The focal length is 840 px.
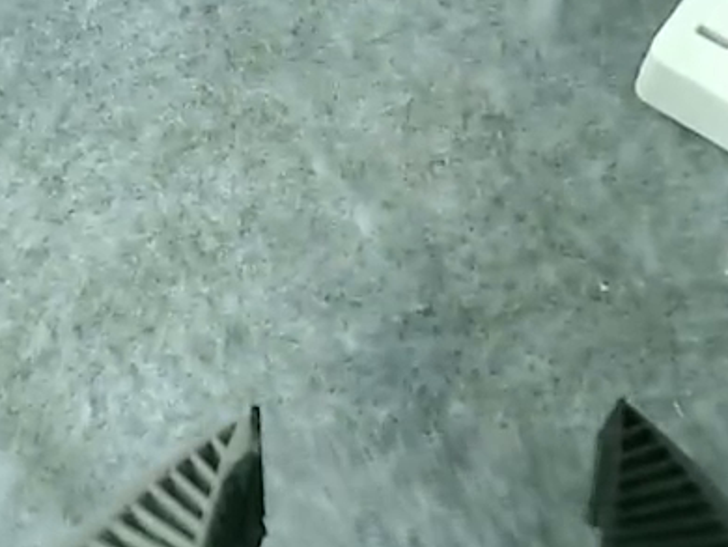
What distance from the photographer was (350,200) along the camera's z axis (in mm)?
190

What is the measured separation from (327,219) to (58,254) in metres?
0.07

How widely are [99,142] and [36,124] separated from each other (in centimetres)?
1.9

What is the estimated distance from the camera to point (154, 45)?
0.696 feet

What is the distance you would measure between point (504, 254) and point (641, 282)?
28 mm

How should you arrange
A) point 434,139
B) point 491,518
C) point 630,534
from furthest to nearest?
point 434,139 > point 491,518 > point 630,534

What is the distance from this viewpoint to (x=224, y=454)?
0.11 m

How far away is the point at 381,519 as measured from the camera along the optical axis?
0.561 feet

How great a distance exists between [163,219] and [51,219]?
30 millimetres

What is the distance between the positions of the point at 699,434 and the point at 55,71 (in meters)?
0.17

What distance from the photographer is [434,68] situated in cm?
19.4

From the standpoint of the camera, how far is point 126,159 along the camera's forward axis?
205mm

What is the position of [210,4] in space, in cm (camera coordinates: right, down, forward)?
(-3.8, -6.7, 21.2)

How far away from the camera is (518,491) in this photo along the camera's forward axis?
0.17m

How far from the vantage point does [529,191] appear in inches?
7.17

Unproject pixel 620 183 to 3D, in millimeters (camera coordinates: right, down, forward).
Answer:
(54, -19, 179)

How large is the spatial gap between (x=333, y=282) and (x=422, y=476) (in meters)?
0.05

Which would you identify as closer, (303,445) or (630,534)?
(630,534)

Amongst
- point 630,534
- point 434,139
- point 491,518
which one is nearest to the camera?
point 630,534

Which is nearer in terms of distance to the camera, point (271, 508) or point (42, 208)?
point (271, 508)

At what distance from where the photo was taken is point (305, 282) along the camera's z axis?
0.615ft

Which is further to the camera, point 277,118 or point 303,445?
point 277,118

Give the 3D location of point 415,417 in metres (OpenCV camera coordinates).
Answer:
(0.011, 0.030, 0.175)
